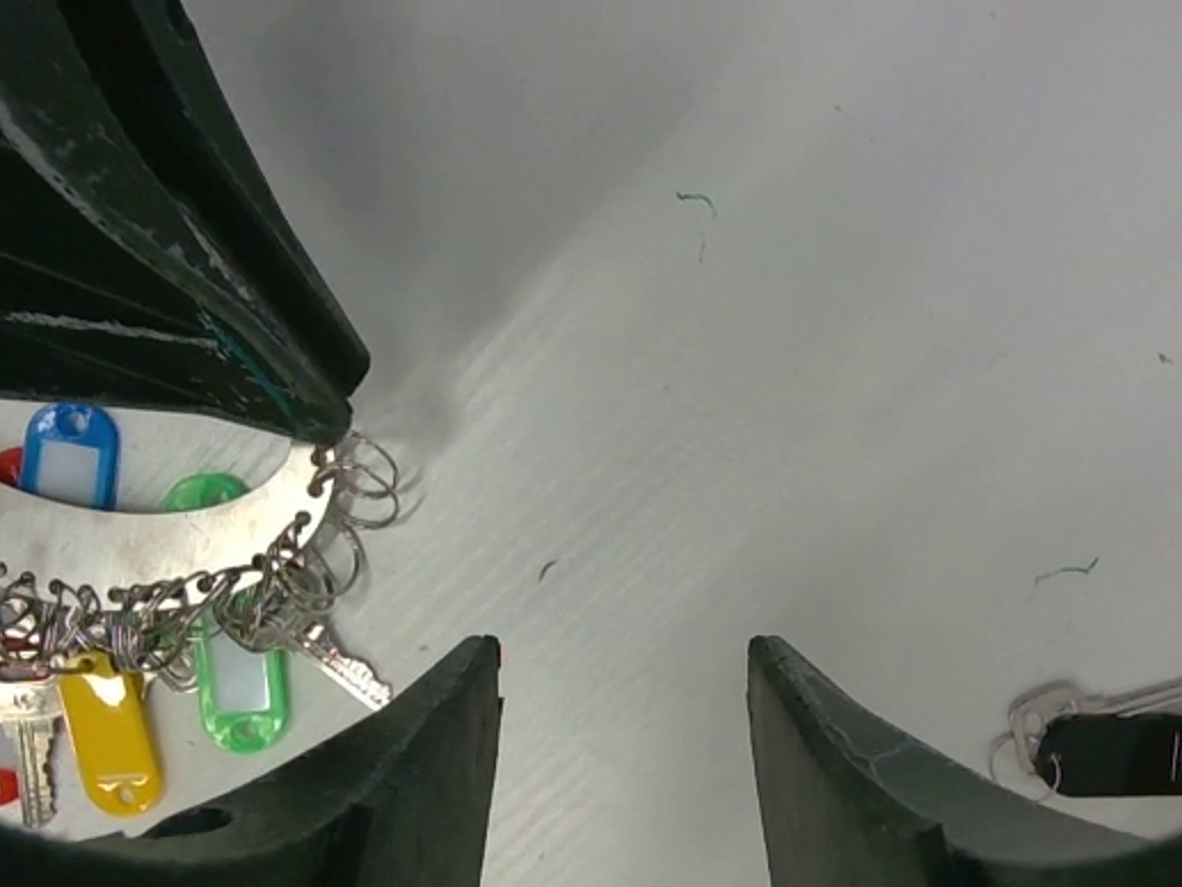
<question>Not the length, the width: how wide is the yellow tag?</question>
<answer>0.020 metres</answer>
<question>what depth is the dark key at
Options: 0.230 metres | 0.128 metres</question>
<answer>0.230 metres</answer>
<question>Q: distance between the dark key near (1155, 753) and the yellow tag near (110, 732)?
Options: 0.279 metres | 0.190 metres | 0.129 metres | 0.412 metres</question>
<answer>0.279 metres</answer>
<question>From the image, estimate how long the yellow tag really is.
Options: 0.070 metres | 0.047 metres</question>
<answer>0.047 metres</answer>
